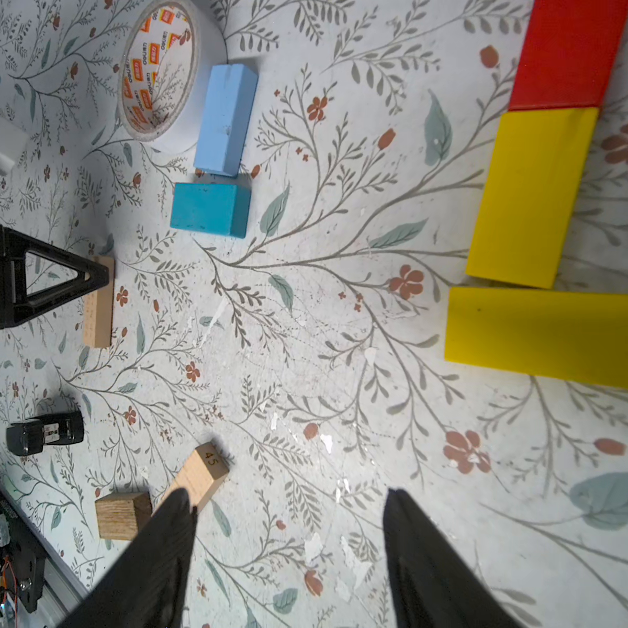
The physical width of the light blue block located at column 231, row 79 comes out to 3.1 cm.
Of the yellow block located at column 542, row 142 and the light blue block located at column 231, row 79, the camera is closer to the yellow block.
